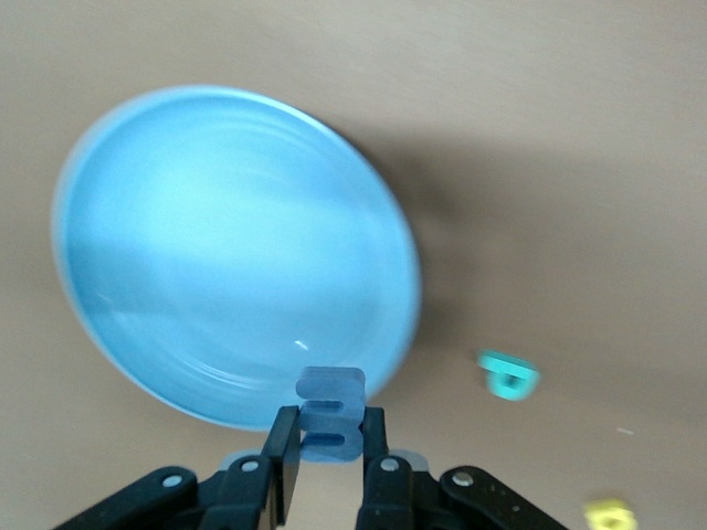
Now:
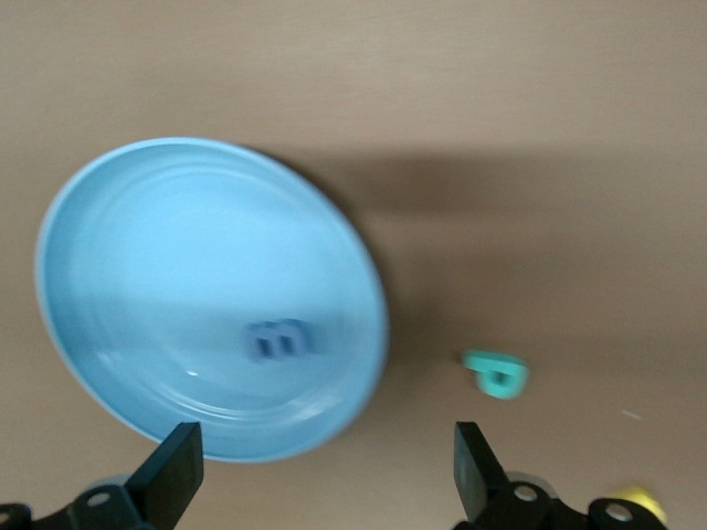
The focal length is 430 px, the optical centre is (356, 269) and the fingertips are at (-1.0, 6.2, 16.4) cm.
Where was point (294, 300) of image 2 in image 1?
[324, 280]
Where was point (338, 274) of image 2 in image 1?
[375, 260]
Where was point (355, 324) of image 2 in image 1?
[382, 311]
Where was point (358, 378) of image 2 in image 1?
[375, 363]
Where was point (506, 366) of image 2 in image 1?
[518, 370]
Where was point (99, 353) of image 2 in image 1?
[114, 307]
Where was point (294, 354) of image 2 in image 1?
[315, 333]
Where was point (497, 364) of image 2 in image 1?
[511, 367]
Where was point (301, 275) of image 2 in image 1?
[336, 256]
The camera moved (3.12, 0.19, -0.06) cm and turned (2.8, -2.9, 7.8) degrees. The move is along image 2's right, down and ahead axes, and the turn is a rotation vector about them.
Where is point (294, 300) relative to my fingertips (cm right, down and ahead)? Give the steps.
In image 1: (324, 280)
Lens distortion: small
Without the rotation = (324, 280) rotated by (-2.8, 2.9, -7.8) degrees = (349, 304)
Shift in x = 349 - 294 = 55 px
Pixels from centre = 349 - 356 = -7 px
Depth = (focal length × move right - pixels from centre × move ahead) / shift = (430 × 3.12 - (-7) × (-0.06)) / 55 = (1341.6 - 0.42) / 55 = 1341.18 / 55 = 24.4 cm
Right of the camera = (x - centre x) × depth / focal length = (294 - 356) × 24.4 / 430 = -3.5 cm
Down from the camera = (y - centre y) × depth / focal length = (300 - 269) × 24.4 / 430 = 1.8 cm
From the fingertips = (right, down, depth) - fingertips = (-3.5, 1.8, 24.4) - (-1.0, 6.2, 16.4) = (-2.5, -4.4, 8.0) cm
If I closed now, would that point be between the fingertips? no
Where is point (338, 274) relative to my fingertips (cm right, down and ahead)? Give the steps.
In image 1: (375, 260)
Lens distortion: small
Without the rotation = (375, 260) rotated by (-2.8, 2.9, -7.8) degrees = (397, 277)
Shift in x = 397 - 338 = 59 px
Pixels from centre = 397 - 356 = 41 px
Depth = (focal length × move right - pixels from centre × move ahead) / shift = (430 × 3.12 - 41 × (-0.06)) / 59 = (1341.6 - (-2.46)) / 59 = 1344.06 / 59 = 22.8 cm
Right of the camera = (x - centre x) × depth / focal length = (338 - 356) × 22.8 / 430 = -1.0 cm
Down from the camera = (y - centre y) × depth / focal length = (274 - 269) × 22.8 / 430 = 0.3 cm
From the fingertips = (right, down, depth) - fingertips = (-1.0, 0.3, 22.8) - (-1.0, 6.2, 16.4) = (0.0, -5.9, 6.4) cm
If I closed now, would that point be between the fingertips? no
